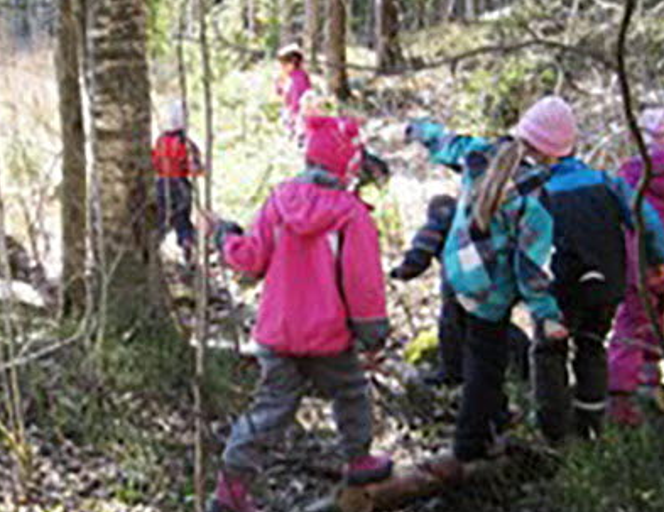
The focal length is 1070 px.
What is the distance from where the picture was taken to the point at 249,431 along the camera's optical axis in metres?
4.68

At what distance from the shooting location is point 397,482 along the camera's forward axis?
497cm

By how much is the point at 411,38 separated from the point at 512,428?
21.0 metres

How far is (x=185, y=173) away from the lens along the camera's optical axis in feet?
29.8

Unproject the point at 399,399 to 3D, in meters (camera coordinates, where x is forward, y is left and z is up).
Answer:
(6.39, -0.40, -0.86)

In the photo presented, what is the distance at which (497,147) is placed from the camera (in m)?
5.10

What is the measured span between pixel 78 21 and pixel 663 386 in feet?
13.6

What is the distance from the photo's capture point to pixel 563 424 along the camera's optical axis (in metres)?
5.39

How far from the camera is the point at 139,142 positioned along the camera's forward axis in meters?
6.56

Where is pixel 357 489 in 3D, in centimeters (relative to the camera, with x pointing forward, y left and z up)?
(490, -12, -107)

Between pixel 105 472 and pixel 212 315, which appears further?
pixel 212 315

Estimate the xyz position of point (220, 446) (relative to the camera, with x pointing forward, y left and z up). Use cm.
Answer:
(560, 59, -101)

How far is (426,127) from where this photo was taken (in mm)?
5526

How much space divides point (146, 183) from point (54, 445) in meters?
1.84

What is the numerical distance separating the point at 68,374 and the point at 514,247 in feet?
8.80

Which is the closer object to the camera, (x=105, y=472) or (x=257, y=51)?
(x=257, y=51)

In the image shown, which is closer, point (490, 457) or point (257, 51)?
point (257, 51)

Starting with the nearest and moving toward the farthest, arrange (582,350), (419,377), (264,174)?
(582,350) < (419,377) < (264,174)

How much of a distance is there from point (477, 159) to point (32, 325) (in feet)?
10.3

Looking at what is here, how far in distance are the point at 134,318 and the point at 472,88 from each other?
9064mm

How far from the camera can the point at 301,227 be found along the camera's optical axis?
457cm

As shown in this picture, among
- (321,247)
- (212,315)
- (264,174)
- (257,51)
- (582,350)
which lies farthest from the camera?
(264,174)

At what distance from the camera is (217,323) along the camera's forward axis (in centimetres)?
791
